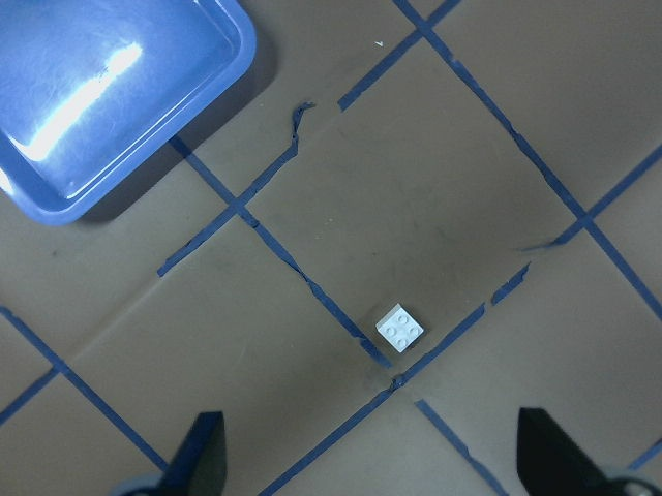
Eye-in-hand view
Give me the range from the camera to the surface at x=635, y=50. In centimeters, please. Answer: 44.5 cm
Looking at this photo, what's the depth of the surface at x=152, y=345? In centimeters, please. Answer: 47.5 cm
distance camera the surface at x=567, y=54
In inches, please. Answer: 17.5 in
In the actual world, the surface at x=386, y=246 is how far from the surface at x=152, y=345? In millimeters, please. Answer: 251 mm
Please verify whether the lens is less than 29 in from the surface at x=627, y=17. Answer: Yep
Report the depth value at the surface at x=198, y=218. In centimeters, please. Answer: 46.0 cm
